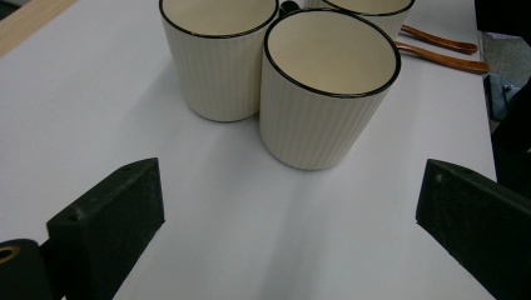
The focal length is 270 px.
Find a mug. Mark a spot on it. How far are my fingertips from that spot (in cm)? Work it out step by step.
Where the fingertips would meet: pixel (288, 167), depth ≈ 11.4 cm
Mug: pixel (331, 65), depth ≈ 23.2 cm
Forward = object depth − fingertip depth = 23.2 − 11.4 = 11.8 cm
Right of the fingertips ≈ 4.7 cm
Down from the fingertips ≈ -8.0 cm
Straight-line distance = √(forward² + right² + down²) = √(11.8² + 4.7² + (-8.0)²) = 15.0 cm
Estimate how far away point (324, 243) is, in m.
0.204
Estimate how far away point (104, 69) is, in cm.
28.7
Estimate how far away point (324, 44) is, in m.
0.217
